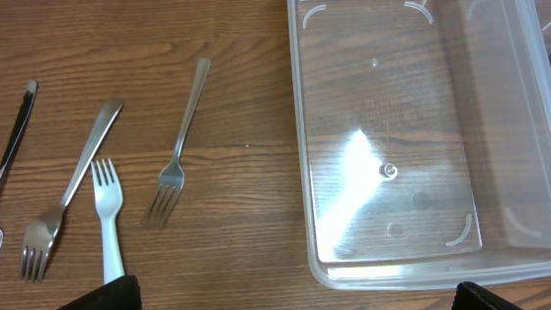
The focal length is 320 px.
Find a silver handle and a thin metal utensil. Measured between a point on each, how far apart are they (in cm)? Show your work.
Silver handle: pixel (114, 104), depth ≈ 32.3 cm
Thin metal utensil: pixel (173, 176), depth ≈ 30.9 cm
Offset in the image plane ≈ 9.9 cm
Depth offset = 32.3 - 30.9 = 1.4 cm
Total distance = sqrt(offset in the image plane^2 + depth offset^2) = sqrt(9.9^2 + 1.4^2) = 10.0 cm
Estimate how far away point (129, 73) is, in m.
0.33
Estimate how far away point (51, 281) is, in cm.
28.3
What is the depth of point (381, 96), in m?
0.34
